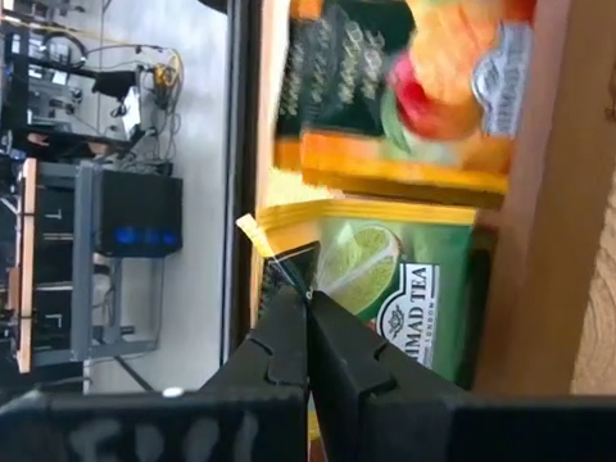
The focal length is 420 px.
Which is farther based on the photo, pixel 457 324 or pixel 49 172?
pixel 49 172

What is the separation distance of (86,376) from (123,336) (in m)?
1.664

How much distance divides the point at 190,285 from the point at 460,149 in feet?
7.622

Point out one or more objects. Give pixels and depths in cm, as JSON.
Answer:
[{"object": "tray wall", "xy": [525, 257], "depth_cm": 11.4}, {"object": "orange-and-green packet", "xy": [410, 90], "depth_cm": 12.7}, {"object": "yellow-green tea packet", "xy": [397, 302], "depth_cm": 11.3}]

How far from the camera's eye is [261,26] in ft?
1.005

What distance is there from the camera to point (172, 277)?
2510mm

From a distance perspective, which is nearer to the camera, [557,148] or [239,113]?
[557,148]

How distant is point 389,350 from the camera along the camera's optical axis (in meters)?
0.073

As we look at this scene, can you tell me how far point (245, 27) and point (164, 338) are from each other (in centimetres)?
257.2

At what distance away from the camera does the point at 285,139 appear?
14.9 cm

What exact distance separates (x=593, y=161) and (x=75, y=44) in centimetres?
332.7

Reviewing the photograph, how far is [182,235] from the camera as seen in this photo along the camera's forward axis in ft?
7.871

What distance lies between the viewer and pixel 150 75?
261.8cm

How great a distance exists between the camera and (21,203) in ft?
7.207

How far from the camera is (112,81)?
265.9 centimetres

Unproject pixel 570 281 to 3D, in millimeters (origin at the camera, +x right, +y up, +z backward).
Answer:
(80, -16, -134)

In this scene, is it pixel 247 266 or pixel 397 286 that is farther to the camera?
pixel 247 266

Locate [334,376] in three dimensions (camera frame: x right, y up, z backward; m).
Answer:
(0.005, -0.026, -0.076)
